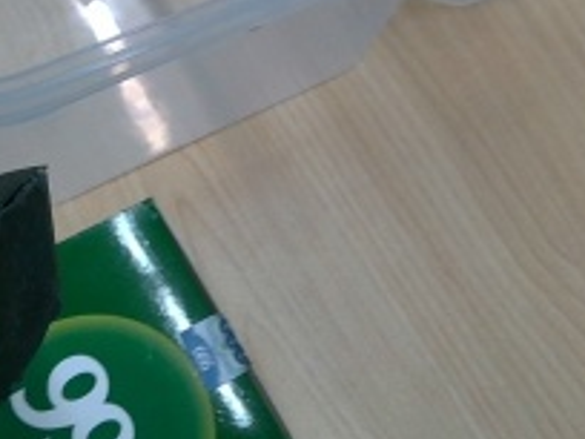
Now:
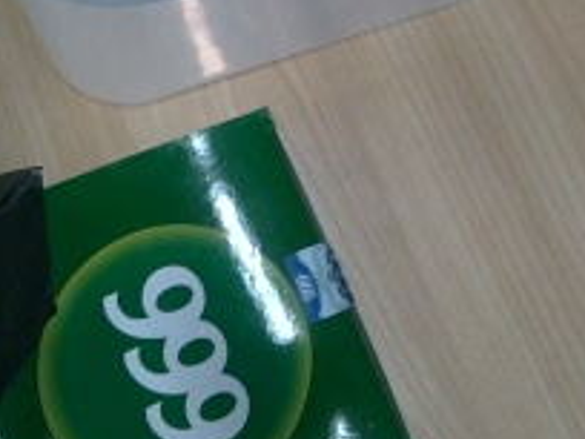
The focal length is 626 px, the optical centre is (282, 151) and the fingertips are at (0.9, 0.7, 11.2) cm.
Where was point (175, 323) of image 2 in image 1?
[81, 410]
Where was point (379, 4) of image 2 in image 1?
[272, 83]
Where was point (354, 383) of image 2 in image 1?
out of view
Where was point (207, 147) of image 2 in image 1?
[114, 235]
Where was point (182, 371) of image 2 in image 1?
out of view
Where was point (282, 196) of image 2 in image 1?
[175, 275]
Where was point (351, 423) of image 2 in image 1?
out of view
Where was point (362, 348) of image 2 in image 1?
[262, 408]
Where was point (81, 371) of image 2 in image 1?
out of view
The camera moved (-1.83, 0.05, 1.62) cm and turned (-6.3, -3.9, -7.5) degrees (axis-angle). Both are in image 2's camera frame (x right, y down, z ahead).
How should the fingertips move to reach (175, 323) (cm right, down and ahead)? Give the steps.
In image 1: (81, 410)
Lens distortion: small
With the camera's turn undone = (81, 410) rotated by (6.3, 3.9, 7.5) degrees = (107, 305)
Shift in x = 107 − 175 = -68 px
Pixels from centre = 107 − 282 = -175 px
Depth = (focal length × move right − pixels from centre × move ahead) / shift = (626 × (-1.83) − (-175) × 1.62) / (-68) = (-1145.58 − (-283.5)) / (-68) = -862.08 / (-68) = 12.7 cm
Right of the camera = (x − centre x) × depth / focal length = (175 − 282) × 12.7 / 626 = -2.2 cm
Down from the camera = (y − centre y) × depth / focal length = (323 − 151) × 12.7 / 626 = 3.5 cm
Offset = (right, down, depth) − fingertips = (-2.2, 3.5, 12.7) − (0.9, 0.7, 11.2) = (-3.1, 2.8, 1.5) cm
Would closing now pinch that exact spot? no
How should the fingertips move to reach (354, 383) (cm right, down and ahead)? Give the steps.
In image 1: out of view, so can't triangulate
Depth by eye ≈ 13.0 cm
Right of the camera = (x − centre x) × depth / focal length = (354 − 282) × 13.0 / 626 = 1.5 cm
Down from the camera = (y − centre y) × depth / focal length = (383 − 151) × 13.0 / 626 = 4.8 cm
Offset = (right, down, depth) − fingertips = (1.5, 4.8, 13.0) − (0.9, 0.7, 11.2) = (0.6, 4.1, 1.8) cm
Would closing now pinch that exact spot? no
